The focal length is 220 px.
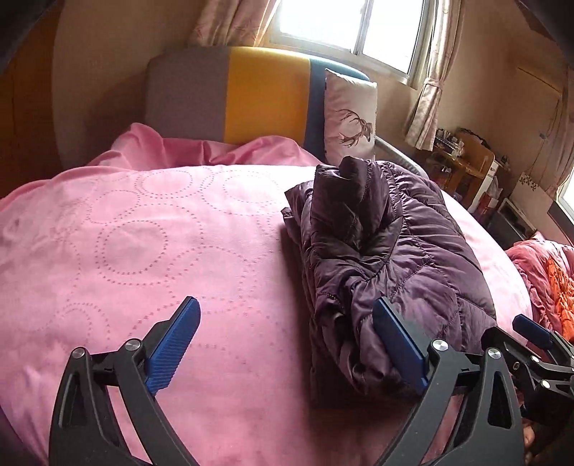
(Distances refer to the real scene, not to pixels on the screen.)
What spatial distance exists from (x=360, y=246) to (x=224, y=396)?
16.8 centimetres

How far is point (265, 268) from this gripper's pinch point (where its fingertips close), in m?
0.128

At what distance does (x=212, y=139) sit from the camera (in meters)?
0.862

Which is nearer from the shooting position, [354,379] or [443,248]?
[354,379]

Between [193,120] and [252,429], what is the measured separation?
1.001 metres

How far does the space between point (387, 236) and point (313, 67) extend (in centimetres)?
102.8

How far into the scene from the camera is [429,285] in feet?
0.423

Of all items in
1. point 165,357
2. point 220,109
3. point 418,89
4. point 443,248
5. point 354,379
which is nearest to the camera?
point 165,357

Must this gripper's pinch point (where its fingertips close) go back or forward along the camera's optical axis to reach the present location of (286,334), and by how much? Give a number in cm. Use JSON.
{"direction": "forward", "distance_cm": 6.5}

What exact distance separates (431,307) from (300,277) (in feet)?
0.516

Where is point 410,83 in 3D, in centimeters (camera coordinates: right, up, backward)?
(96.6, 120.9, -120.5)

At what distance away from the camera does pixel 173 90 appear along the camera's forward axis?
0.697 meters

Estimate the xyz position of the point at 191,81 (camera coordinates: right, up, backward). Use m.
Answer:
(-0.395, 0.663, -0.702)

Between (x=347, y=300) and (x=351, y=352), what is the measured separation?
0.113 feet

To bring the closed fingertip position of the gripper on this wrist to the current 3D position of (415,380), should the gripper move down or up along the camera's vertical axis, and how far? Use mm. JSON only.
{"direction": "down", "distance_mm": 18}

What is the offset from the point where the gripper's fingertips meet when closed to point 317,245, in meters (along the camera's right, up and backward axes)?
(0.026, 0.030, -0.051)

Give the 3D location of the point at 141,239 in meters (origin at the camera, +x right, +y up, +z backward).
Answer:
(-0.189, -0.001, -0.249)

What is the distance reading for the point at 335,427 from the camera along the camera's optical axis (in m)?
0.129

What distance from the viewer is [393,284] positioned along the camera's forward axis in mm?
138

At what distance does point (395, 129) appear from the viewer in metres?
1.381

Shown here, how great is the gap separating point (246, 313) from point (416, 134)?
169.6cm

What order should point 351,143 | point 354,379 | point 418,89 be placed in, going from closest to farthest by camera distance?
1. point 354,379
2. point 351,143
3. point 418,89

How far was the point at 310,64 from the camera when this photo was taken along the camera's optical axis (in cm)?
80.5

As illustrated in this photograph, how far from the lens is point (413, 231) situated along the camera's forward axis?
18.0 cm

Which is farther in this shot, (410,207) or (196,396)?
(410,207)

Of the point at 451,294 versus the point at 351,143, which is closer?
the point at 451,294

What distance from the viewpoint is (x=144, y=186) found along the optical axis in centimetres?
33.8
